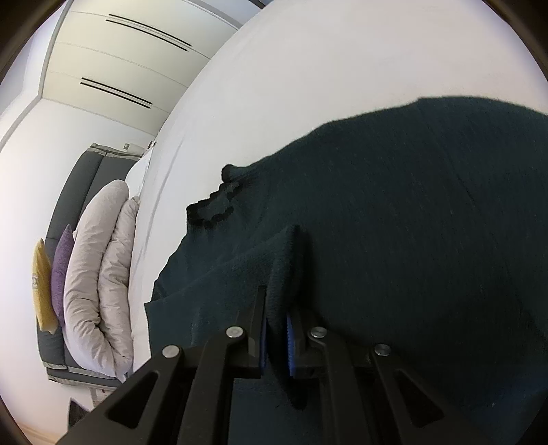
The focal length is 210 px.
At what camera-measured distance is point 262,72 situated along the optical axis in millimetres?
269

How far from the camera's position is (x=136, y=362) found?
505 millimetres

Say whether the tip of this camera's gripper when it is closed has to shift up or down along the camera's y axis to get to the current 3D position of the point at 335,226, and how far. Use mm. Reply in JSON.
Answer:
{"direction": "up", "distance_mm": 41}

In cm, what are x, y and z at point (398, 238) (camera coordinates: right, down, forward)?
(5.9, 0.2, 8.9)

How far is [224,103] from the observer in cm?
34.4

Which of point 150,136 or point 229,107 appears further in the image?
point 150,136

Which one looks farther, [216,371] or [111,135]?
[111,135]

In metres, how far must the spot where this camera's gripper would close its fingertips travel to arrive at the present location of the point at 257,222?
0.062

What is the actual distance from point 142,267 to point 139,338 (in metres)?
0.221

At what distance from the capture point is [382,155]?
10.2 cm

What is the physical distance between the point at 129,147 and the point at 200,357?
2.387m

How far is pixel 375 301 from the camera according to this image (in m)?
0.089

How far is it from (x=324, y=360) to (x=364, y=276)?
0.158 ft

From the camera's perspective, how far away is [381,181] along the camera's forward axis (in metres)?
0.100

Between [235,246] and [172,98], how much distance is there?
2.410m

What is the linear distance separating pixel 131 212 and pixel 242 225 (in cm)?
92.1

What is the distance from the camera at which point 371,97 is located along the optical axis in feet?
0.402

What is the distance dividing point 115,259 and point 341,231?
36.06 inches

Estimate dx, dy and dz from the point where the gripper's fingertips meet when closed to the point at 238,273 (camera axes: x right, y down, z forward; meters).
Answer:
(-0.027, -0.008, 0.022)

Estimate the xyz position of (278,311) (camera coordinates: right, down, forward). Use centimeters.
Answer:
(0.2, 3.8, 9.9)

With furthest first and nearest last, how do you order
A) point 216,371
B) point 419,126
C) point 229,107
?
1. point 229,107
2. point 419,126
3. point 216,371

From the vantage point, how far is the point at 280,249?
4.81 inches

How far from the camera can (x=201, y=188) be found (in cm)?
30.6

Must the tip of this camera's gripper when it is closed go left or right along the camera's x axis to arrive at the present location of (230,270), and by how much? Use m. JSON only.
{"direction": "left", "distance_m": 0.034}

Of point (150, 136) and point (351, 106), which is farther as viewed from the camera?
point (150, 136)

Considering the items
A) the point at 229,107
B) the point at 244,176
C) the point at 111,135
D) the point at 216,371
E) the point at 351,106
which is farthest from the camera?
the point at 111,135

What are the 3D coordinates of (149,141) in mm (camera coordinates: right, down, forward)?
(-1479, -1113, 2020)
